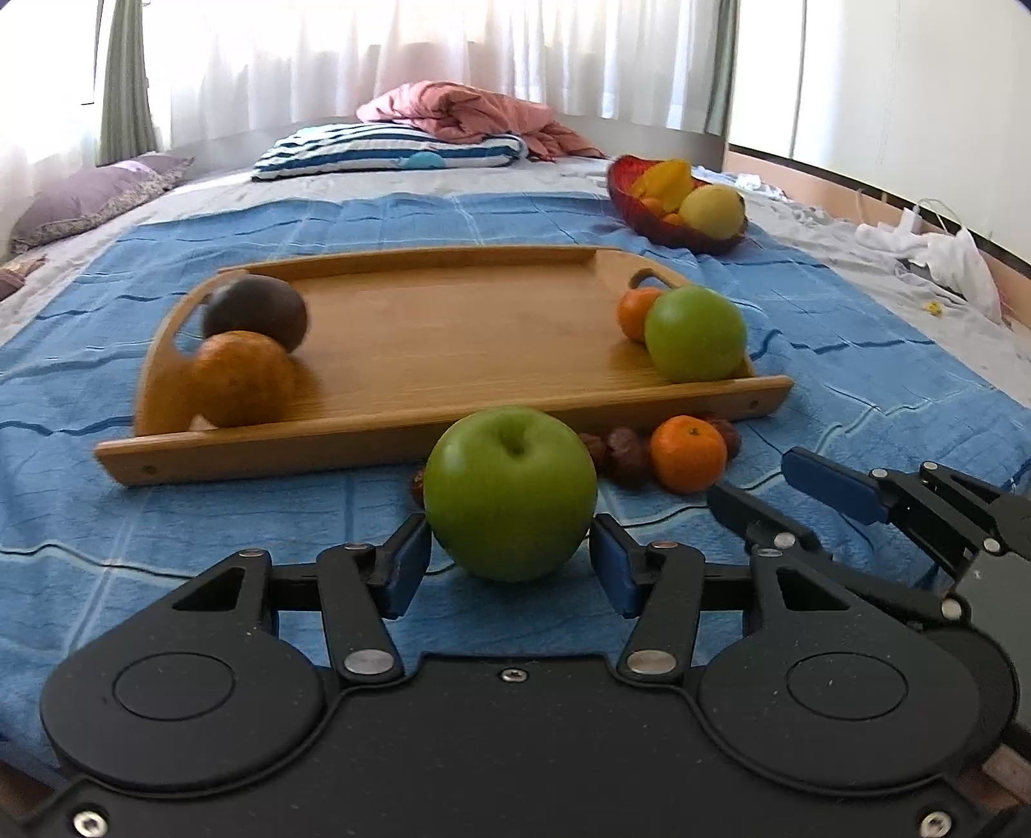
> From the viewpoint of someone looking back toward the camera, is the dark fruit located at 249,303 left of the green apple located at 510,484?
No.
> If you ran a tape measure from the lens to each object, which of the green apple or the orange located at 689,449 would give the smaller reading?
The green apple.
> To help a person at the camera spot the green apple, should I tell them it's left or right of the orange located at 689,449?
Left.
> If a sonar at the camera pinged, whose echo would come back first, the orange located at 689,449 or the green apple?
The green apple.
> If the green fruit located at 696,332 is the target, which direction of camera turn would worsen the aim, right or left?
Left.
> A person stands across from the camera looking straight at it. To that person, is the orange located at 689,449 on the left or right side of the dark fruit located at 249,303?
Left.
